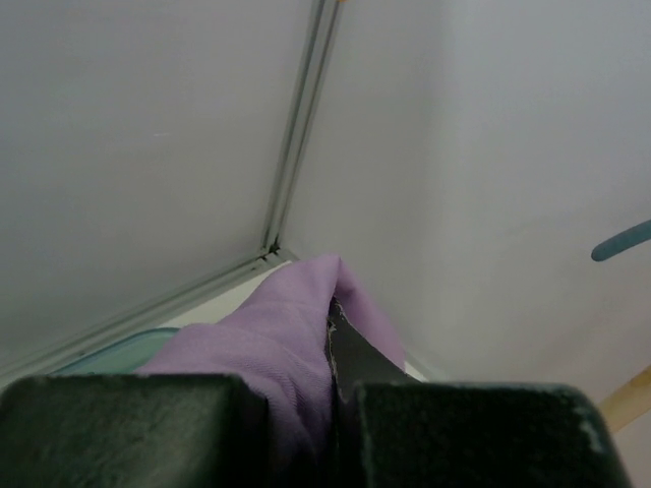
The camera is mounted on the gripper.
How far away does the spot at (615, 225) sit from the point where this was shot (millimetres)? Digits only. 426
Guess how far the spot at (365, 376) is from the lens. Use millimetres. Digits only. 75
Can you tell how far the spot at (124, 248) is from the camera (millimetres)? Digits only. 557
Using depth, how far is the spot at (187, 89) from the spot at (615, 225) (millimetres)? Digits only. 513
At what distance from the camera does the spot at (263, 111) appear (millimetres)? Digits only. 595
